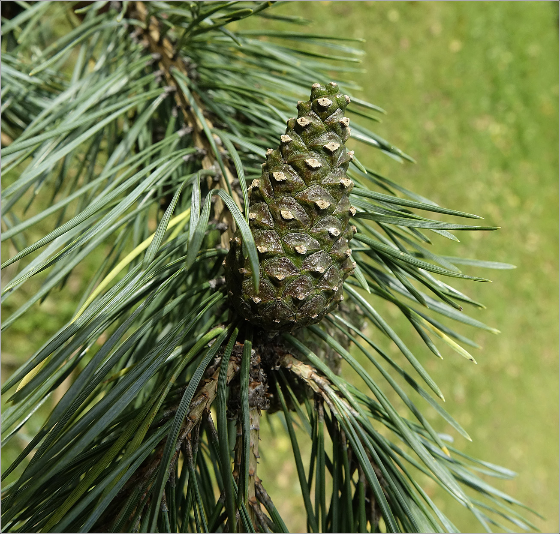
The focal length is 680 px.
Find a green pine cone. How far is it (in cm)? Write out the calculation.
Location: (299, 221)
Opposite edges: (275, 330), (329, 83)
Size in pixels = sqrt((329 - 275)**2 + (330 - 83)**2) = 253 px
Physical size ~ 4.8 cm
Depth = focal length * physical size / size in pixels = 680 * 4.8 / 253 = 12.9 cm
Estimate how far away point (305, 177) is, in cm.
12.8
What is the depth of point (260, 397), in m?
0.135
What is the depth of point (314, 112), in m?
0.129
